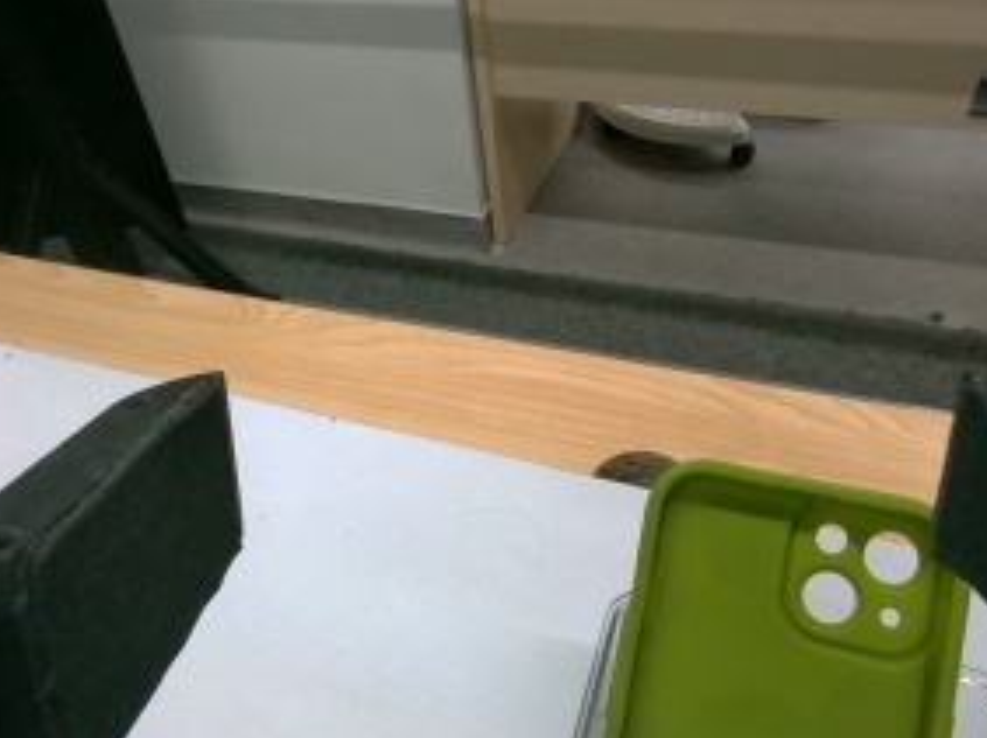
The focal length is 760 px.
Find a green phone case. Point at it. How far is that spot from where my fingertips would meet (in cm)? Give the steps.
Where the fingertips would meet: at (575, 396), depth ≈ 11.2 cm
Green phone case: at (768, 683), depth ≈ 18.7 cm
Forward = object depth − fingertip depth = 18.7 − 11.2 = 7.5 cm
Right of the fingertips ≈ 5.4 cm
Down from the fingertips ≈ 7.6 cm
Distance = √(forward² + right² + down²) = √(7.5² + 5.4² + 7.6²) = 12.0 cm
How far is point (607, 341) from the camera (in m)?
1.385
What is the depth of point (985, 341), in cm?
130.3
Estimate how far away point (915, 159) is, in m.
1.776
